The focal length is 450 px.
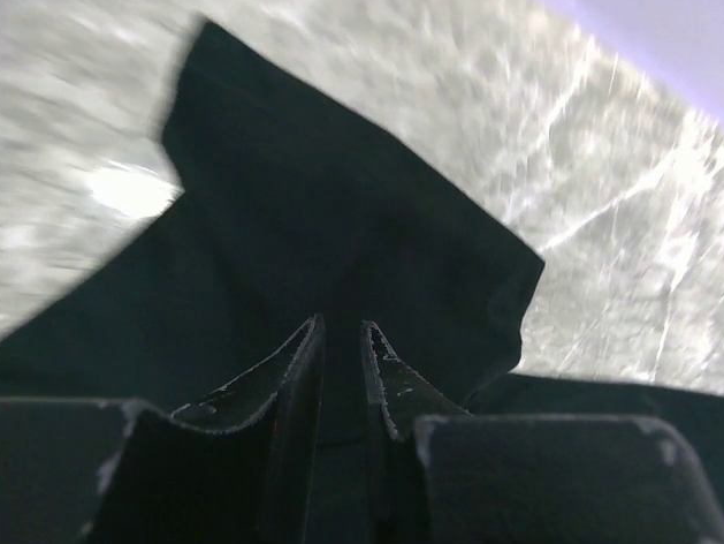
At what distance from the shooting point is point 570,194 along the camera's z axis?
0.220 metres

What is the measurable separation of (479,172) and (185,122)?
0.126 metres

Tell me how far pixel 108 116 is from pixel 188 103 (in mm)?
29

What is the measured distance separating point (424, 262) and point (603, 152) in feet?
0.366

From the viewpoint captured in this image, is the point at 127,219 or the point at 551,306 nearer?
the point at 127,219

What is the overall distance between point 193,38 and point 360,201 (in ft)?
0.290

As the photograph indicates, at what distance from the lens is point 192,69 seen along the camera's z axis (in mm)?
171

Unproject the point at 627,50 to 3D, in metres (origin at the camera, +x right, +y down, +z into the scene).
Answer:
(0.128, -0.107, 0.217)

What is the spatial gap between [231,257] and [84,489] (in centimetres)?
15.2

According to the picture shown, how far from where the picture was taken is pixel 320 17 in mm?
182

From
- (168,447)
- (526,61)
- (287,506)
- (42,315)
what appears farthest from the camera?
(526,61)

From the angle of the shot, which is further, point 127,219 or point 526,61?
point 526,61

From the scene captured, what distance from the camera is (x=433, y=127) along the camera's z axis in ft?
0.651

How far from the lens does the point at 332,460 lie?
0.201 metres

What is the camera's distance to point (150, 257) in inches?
6.69

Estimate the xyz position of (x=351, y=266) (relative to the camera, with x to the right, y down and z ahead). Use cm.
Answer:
(-0.4, -0.2, 18.8)

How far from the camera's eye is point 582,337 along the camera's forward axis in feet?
0.753

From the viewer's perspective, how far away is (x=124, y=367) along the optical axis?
17.2 centimetres

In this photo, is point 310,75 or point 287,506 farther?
point 310,75

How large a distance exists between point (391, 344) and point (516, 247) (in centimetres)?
7.6

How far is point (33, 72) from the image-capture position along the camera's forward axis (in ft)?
0.519

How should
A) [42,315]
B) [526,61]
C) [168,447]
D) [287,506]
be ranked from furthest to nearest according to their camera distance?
[526,61] > [42,315] > [287,506] > [168,447]

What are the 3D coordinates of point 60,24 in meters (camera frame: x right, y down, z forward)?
(-0.108, -0.088, 0.159)
